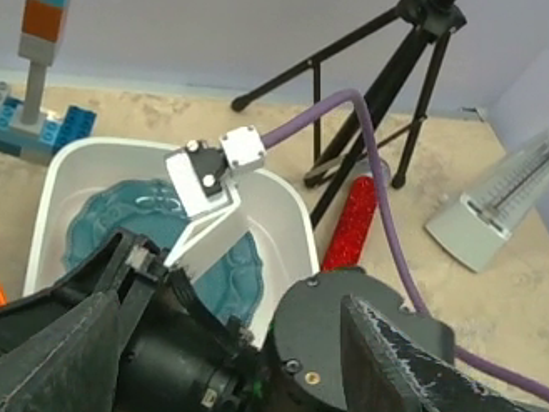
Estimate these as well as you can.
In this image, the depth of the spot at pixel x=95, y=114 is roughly 72.0 centimeters.
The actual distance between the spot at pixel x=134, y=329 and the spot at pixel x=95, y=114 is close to 49.3 centimeters.
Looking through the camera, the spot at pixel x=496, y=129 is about 112.1 centimeters away.
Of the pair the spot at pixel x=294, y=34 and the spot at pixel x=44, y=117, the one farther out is the spot at pixel x=294, y=34.
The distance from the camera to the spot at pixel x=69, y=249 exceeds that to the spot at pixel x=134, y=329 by 34.0 centimeters.
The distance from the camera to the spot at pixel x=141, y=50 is 80.6 centimeters.
